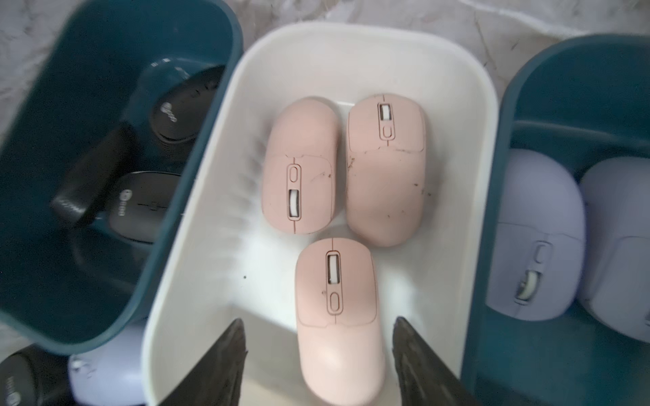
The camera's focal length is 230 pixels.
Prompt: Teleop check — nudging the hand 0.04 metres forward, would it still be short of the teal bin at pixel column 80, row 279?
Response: Yes

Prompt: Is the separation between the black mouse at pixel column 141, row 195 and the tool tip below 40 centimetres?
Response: Yes

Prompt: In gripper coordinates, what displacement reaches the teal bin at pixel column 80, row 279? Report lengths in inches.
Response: Left 8.2 inches; down 2.2 inches; forward 3.3 inches

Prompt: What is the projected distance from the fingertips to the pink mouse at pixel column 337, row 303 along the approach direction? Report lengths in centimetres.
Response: Around 3.9 centimetres

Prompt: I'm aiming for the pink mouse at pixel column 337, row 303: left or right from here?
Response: Right

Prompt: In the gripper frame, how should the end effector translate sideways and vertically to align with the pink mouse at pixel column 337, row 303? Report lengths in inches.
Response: Right 0.4 inches; down 1.2 inches

